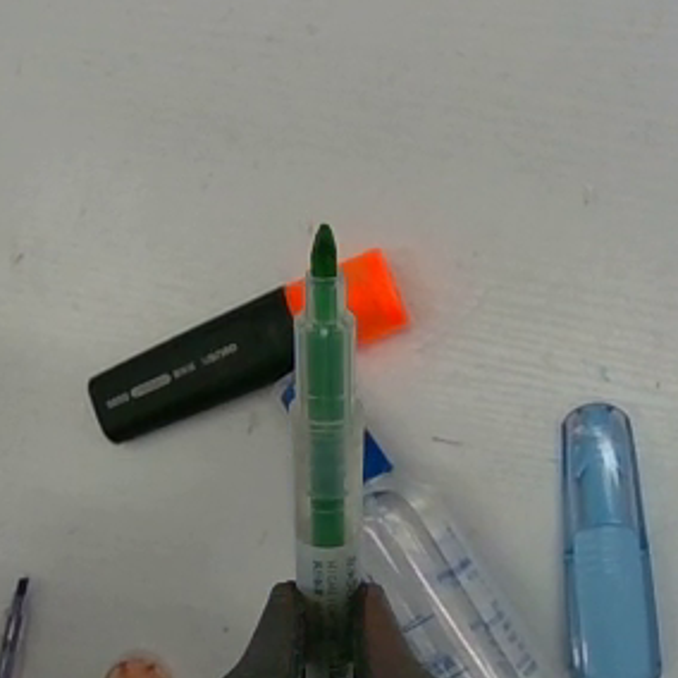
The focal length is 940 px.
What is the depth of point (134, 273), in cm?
31.5
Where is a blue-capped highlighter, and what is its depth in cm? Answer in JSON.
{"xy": [614, 624], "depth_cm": 27.3}
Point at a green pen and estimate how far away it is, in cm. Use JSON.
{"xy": [328, 416], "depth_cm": 12.6}
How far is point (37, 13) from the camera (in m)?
0.323
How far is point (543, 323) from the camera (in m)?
0.292
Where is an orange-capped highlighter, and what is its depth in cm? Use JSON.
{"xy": [232, 356], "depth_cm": 29.3}
